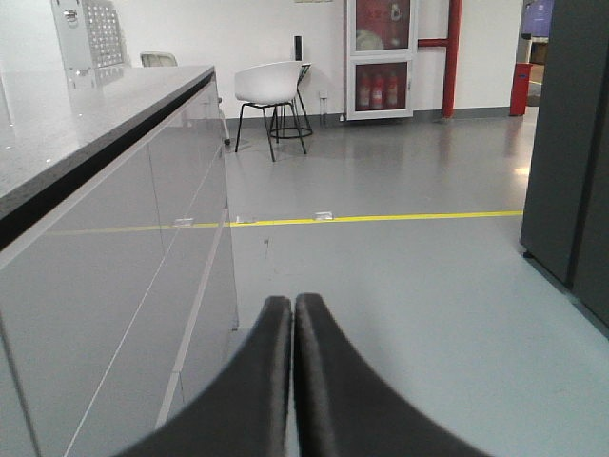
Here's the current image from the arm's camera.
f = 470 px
larger camera distance the white chair at (272, 83) or the floor at (428, 277): the white chair
camera-to-surface at (586, 354) distance: 1.53m
spatial distance the white chair at (272, 83) to the floor at (428, 277): 2.38m
